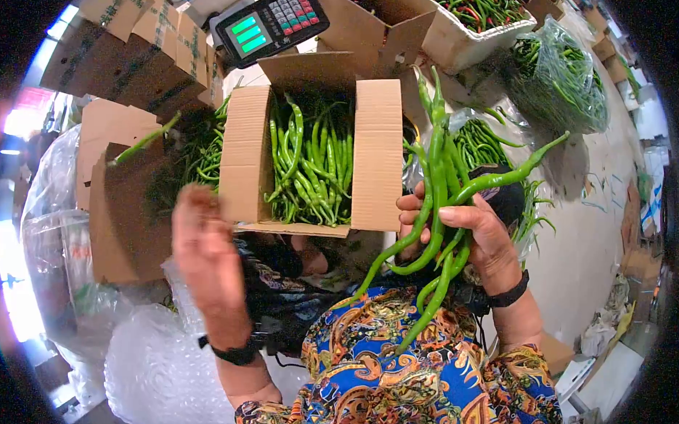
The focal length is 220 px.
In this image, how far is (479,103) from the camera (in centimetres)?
63.5

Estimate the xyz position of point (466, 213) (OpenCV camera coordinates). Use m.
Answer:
(0.129, 0.001, 0.200)

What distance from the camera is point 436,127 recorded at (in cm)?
19.3

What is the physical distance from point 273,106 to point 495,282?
495 millimetres

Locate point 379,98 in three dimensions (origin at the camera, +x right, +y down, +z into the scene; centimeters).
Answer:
(7.4, -21.0, 36.8)

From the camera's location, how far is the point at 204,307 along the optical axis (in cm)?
19.6

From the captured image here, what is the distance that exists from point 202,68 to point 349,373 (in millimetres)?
856

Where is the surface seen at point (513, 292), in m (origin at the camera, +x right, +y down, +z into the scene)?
(0.246, 0.112, 0.227)

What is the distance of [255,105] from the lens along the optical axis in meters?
0.393

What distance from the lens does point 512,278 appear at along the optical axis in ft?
0.733

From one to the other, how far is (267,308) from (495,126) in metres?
0.863

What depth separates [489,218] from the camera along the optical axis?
19.5 cm

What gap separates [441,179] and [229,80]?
890 mm

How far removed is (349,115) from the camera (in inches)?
16.63

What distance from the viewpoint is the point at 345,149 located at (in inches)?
17.24

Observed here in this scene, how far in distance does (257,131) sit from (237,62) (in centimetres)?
20.6

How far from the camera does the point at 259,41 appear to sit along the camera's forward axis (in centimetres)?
37.3
